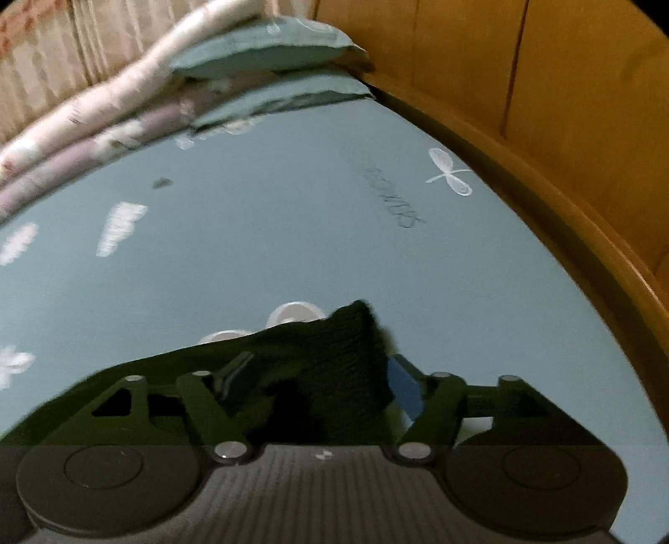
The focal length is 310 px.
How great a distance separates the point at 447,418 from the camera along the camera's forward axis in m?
0.069

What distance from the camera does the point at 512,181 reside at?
0.319 meters

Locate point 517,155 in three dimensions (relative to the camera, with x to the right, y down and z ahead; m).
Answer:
(0.230, -0.159, 0.297)

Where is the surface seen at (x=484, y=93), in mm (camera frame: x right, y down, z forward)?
(221, -268, 328)

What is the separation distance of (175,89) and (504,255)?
79.1cm

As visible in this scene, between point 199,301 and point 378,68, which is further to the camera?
point 378,68

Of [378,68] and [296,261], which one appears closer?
[296,261]

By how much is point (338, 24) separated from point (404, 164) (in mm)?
634

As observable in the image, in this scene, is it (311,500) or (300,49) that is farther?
(300,49)

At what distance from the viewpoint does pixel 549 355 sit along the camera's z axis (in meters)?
0.210

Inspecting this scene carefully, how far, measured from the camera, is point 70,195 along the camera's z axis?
535 millimetres

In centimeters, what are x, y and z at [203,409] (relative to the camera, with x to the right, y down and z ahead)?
(-3.2, 3.2, 7.2)

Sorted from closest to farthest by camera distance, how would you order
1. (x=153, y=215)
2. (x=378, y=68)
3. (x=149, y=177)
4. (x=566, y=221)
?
(x=566, y=221) < (x=153, y=215) < (x=149, y=177) < (x=378, y=68)

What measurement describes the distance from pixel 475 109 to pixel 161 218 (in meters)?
0.478

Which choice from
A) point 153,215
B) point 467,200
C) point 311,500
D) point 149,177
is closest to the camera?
point 311,500

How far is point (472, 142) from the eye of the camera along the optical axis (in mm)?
362

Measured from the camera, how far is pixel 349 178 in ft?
1.327

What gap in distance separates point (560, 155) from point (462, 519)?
0.368 metres

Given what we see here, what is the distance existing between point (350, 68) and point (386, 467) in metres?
0.836

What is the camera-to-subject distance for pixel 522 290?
0.256m

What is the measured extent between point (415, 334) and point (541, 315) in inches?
5.00

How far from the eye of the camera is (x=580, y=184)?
233mm

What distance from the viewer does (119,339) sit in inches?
10.39
